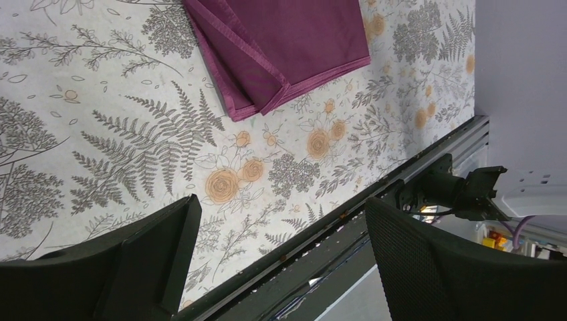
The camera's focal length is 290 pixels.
[request] What is the distance between the camera and the cloth at 282,45 in cm?
[reply] About 33.5 cm.
